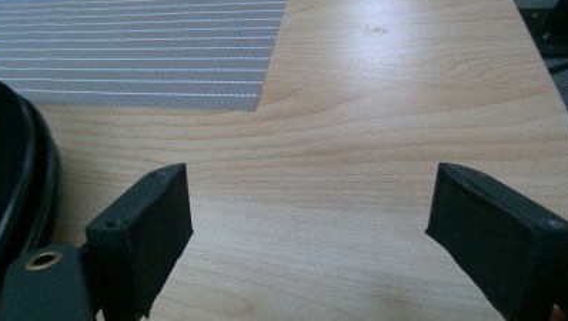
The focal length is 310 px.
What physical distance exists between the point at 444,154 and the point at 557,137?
57 mm

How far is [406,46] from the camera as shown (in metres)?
0.211

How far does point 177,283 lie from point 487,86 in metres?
0.199

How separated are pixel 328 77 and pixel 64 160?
173mm

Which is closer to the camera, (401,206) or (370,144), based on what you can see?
(401,206)

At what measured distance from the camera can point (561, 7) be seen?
1.210 meters

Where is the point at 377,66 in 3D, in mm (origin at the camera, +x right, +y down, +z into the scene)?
(61, -62, 203)

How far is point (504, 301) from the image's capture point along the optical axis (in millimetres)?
68

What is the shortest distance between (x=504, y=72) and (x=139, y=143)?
226 mm

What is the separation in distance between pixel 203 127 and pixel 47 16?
24.5cm

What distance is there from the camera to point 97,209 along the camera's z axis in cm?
16.6

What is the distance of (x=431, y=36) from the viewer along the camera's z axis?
0.701 feet

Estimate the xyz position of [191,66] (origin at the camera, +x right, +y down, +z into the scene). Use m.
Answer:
(-0.067, -0.069, 0.227)

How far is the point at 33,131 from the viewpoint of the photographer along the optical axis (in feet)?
0.456

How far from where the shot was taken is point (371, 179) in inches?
6.14

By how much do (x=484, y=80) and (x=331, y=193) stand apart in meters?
0.119

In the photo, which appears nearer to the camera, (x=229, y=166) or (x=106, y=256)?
(x=106, y=256)

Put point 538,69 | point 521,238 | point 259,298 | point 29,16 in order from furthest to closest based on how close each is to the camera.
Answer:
point 29,16 > point 538,69 > point 259,298 > point 521,238

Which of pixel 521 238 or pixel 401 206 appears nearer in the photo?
pixel 521 238

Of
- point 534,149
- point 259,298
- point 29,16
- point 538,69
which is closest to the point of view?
point 259,298

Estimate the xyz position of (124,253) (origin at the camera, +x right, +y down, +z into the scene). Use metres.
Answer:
(-0.033, 0.019, 0.063)

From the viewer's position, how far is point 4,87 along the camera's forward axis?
0.156m

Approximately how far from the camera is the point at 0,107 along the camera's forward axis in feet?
0.493
